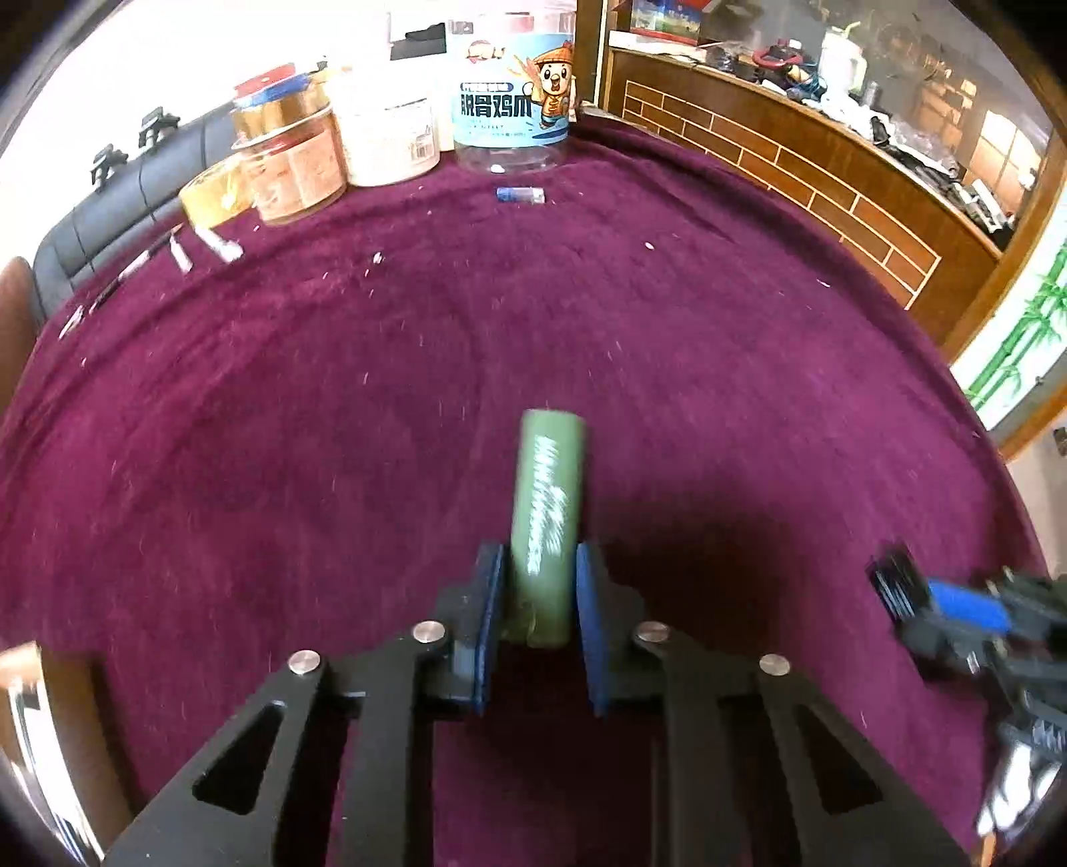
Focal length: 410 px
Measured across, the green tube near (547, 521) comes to 0.02 m.
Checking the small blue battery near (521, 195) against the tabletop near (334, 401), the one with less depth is the tabletop.
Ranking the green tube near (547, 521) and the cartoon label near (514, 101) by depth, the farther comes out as the cartoon label.
